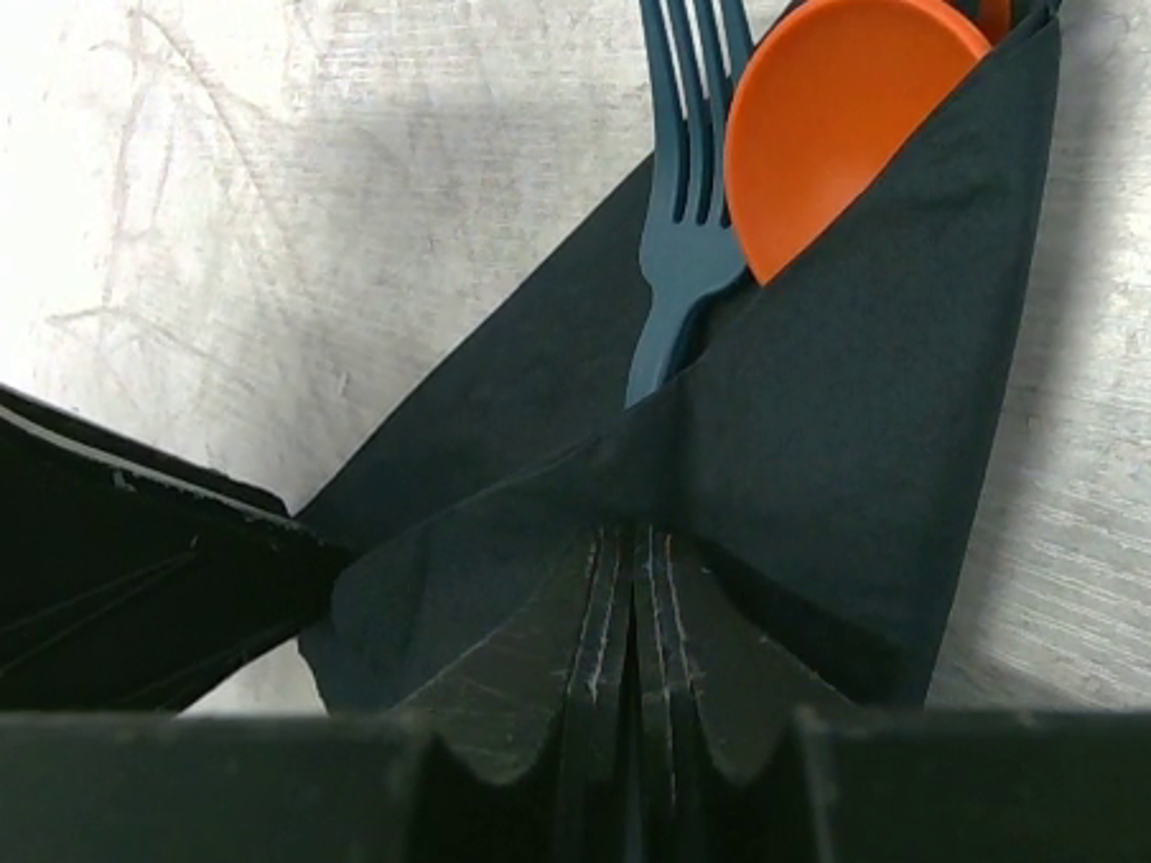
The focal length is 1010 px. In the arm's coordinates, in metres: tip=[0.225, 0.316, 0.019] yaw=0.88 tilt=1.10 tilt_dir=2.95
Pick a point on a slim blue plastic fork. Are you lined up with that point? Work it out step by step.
Slim blue plastic fork: pixel (688, 245)
Spot straight below the gripper: (679, 534)
Gap right in the image ≈ 0.008 m
Gap up in the image ≈ 0.044 m
Image right, in the arm's axes = (cos(yaw), sin(yaw)) = (cos(0.88), sin(0.88)) = (0.637, 0.771)
Image up, in the arm's axes = (-sin(yaw), cos(yaw)) = (-0.771, 0.637)
Move = gap right × image right + gap up × image up = 0.008 × (0.637, 0.771) + 0.044 × (-0.771, 0.637) = (-0.029, 0.034) m
Target = tip + move = (0.225, 0.316) + (-0.029, 0.034) = (0.196, 0.350) m
Distance to move = √((-0.029)² + 0.034²) = 0.045 m
Lined up (within 0.02 m)? 0.045 ≥ 0.02, so no
